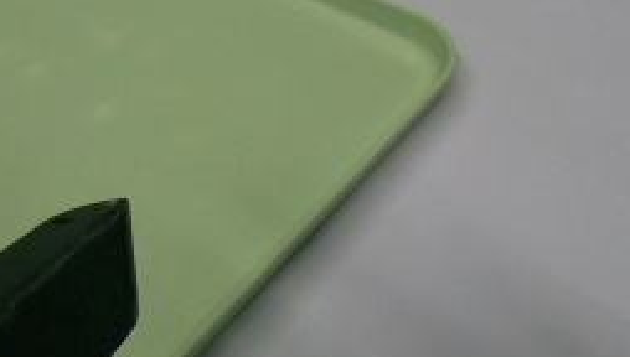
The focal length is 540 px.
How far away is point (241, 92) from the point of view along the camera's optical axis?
0.738 feet

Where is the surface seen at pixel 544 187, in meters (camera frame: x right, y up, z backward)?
(0.085, -0.003, -0.195)

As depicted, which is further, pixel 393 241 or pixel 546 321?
pixel 393 241

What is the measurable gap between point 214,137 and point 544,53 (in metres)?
0.155

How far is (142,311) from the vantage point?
16.4 cm

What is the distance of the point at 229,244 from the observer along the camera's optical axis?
17.9 cm

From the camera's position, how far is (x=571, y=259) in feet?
0.574

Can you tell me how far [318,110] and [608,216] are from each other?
0.377 feet

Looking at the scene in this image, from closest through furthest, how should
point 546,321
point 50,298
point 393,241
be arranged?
1. point 50,298
2. point 546,321
3. point 393,241

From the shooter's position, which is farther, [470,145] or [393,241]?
[470,145]

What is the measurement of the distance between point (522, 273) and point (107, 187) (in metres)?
0.145

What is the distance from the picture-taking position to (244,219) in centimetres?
18.5

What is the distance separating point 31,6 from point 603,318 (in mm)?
284

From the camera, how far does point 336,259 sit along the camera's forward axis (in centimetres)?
17.8

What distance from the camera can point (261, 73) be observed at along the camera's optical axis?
23.3 centimetres

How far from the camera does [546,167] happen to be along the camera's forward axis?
20.1cm

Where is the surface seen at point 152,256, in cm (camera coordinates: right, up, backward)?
(-5.2, -2.5, -17.6)
